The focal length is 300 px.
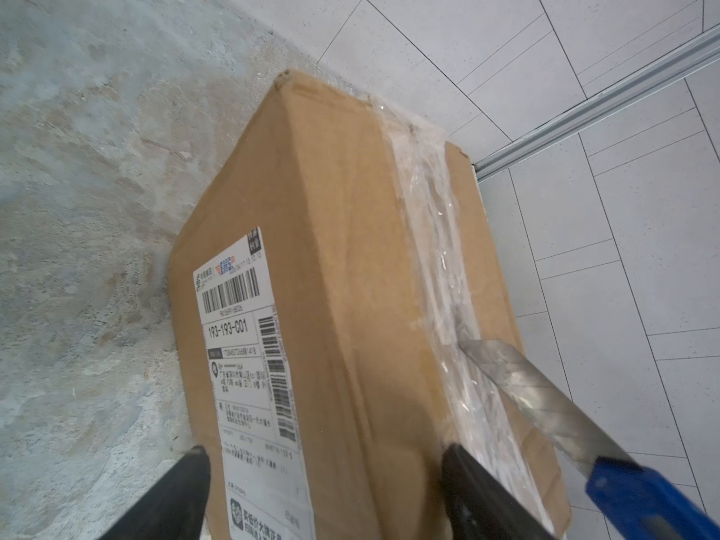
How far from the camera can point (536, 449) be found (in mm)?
141

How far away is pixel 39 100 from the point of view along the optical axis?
168 mm

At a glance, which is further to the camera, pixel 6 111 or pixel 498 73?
pixel 498 73

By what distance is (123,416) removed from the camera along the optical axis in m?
0.154

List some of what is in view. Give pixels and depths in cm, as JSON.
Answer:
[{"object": "taped brown cardboard express box", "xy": [351, 280], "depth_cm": 8.8}, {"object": "knife", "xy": [562, 416], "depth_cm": 11.0}]

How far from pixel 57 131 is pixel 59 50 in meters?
0.058

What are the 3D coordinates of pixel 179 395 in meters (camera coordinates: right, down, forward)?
(-0.116, 0.075, 0.177)

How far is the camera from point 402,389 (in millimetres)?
90

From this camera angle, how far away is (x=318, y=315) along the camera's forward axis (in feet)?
0.274

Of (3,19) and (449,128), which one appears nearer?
(3,19)

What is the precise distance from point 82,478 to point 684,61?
843mm

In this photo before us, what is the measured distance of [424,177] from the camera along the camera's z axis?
134mm

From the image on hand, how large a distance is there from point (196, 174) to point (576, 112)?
2.235 ft

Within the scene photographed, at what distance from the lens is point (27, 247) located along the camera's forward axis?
0.145m

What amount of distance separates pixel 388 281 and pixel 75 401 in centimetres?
17.8

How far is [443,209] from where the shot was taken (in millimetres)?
140

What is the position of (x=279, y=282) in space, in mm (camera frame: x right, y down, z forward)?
(-27, 4, 96)

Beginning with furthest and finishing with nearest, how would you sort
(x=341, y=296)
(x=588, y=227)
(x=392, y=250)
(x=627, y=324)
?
(x=588, y=227)
(x=627, y=324)
(x=392, y=250)
(x=341, y=296)
